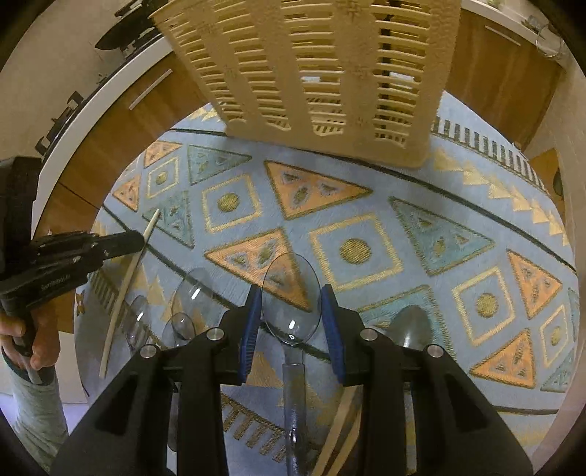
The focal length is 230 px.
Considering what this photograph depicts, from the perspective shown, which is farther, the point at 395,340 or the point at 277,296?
the point at 277,296

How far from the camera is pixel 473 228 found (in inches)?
4.76

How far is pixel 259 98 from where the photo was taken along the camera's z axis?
0.140 metres

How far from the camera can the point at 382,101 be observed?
0.105 m

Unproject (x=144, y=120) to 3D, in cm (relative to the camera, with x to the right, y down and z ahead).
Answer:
(-36.1, -28.8, 40.7)

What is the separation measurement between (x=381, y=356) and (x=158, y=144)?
31.1 cm

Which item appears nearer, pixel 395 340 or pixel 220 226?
pixel 395 340

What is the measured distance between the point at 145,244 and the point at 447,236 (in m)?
0.249

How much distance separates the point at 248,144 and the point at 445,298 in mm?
198

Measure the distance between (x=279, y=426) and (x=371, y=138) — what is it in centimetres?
20.1

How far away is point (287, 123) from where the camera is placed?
6.37 inches

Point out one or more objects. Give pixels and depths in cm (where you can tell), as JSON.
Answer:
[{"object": "clear plastic spoon", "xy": [289, 282]}, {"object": "beige slatted basket", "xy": [322, 62], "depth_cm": 9.3}]

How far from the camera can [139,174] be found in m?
0.225

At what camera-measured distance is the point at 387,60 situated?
80 mm

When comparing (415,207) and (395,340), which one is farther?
(415,207)

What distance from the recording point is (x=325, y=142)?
157 millimetres

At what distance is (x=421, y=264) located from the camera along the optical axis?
124mm

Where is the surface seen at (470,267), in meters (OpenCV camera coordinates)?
(0.118, 0.019, 0.114)
